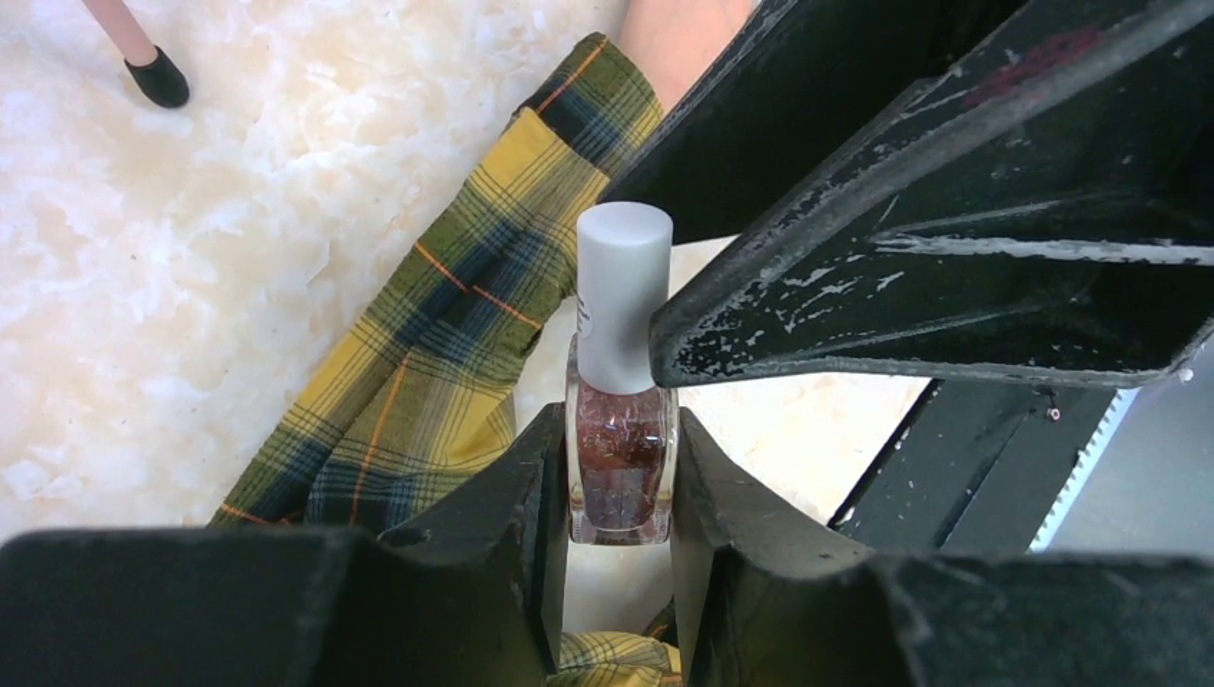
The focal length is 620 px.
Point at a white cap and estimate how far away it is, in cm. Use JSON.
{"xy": [626, 229], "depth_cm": 9.6}
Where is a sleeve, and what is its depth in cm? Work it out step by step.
Position in the image: (398, 422)
Endpoints: (396, 270), (522, 367)
Size in pixels = √((522 − 396)² + (367 − 270)²) = 159 px
Real size ≈ 7.3 cm
Depth = focal length × real size / size in pixels = 620 × 7.3 / 159 = 28.5 cm
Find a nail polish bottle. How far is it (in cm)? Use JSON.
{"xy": [622, 414], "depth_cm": 10.8}
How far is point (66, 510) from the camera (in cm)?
27.5
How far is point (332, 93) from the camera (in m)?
0.33
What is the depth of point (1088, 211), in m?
0.09
